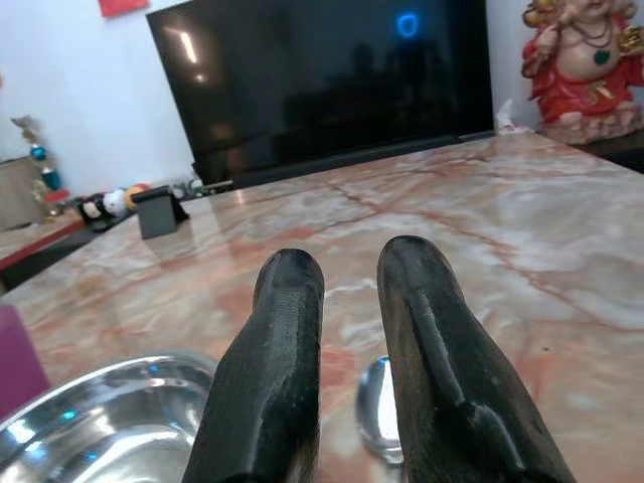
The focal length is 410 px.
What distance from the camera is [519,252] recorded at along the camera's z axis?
0.352 meters

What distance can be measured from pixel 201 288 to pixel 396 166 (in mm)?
453

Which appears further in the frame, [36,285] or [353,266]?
[36,285]

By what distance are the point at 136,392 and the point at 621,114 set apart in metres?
1.387

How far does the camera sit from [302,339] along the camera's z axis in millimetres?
68

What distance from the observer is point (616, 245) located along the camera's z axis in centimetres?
32.7

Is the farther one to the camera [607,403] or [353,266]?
[353,266]

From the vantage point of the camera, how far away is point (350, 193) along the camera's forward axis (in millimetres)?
649

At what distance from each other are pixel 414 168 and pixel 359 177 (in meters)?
0.097

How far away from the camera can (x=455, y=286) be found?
3.30 inches

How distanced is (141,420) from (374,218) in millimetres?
356

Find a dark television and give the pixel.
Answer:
(332,79)

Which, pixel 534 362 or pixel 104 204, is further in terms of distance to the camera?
pixel 104 204

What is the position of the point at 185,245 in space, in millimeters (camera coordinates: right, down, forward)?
(-206, 2, 607)

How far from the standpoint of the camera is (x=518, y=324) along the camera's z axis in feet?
0.872

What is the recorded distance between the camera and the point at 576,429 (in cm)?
18.9

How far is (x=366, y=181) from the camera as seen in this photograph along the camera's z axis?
2.293 feet

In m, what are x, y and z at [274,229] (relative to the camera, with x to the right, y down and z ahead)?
(-0.070, -0.019, 0.571)
